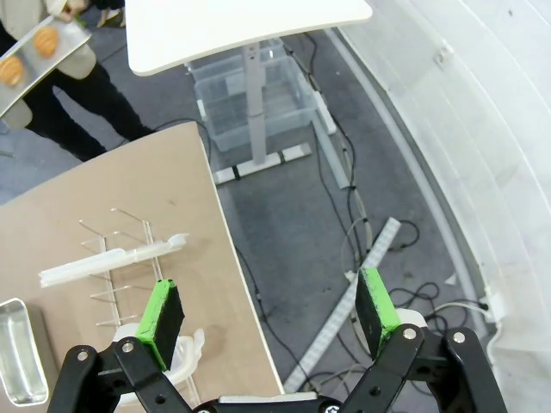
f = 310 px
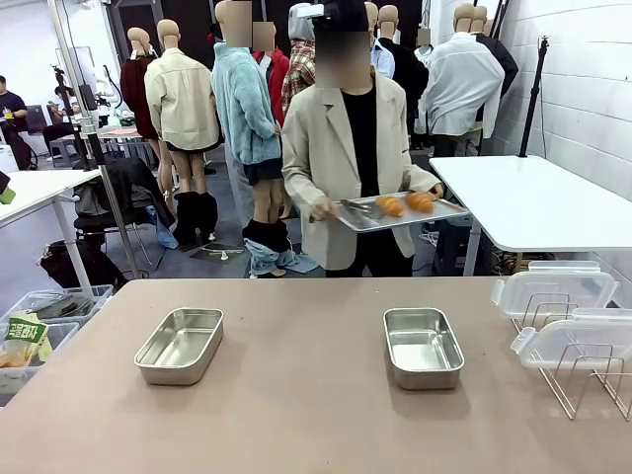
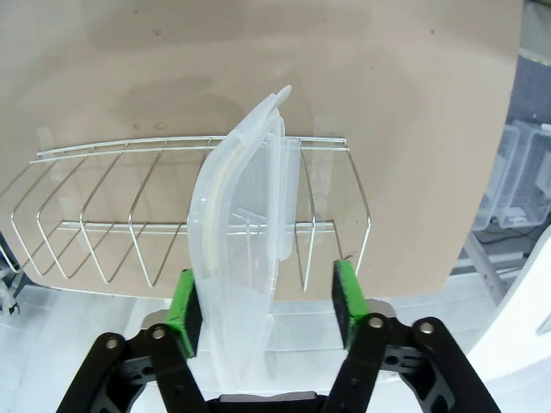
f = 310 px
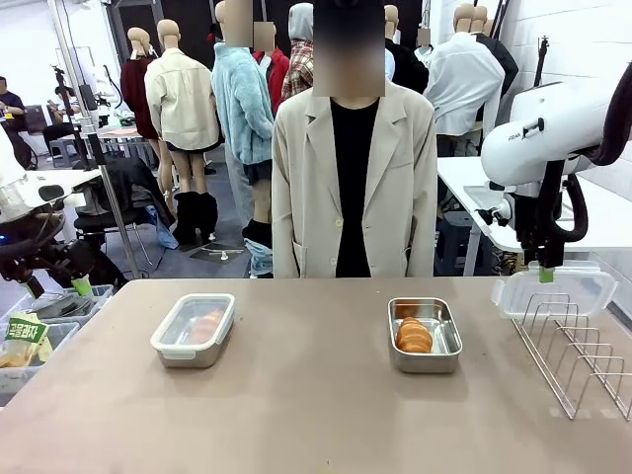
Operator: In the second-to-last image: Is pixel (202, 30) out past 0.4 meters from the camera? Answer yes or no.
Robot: no
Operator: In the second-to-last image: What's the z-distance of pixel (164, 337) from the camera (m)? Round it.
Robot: 0.1
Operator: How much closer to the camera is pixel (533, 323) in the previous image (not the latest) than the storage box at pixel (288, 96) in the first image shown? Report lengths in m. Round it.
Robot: 1.1
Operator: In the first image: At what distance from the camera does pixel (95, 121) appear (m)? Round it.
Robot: 1.6
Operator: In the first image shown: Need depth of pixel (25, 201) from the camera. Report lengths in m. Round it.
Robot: 0.5
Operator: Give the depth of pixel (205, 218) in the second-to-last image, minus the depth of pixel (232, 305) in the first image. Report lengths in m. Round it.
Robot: -0.3
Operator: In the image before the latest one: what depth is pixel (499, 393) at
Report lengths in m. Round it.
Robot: 1.0
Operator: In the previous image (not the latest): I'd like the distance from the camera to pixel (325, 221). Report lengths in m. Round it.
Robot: 0.3
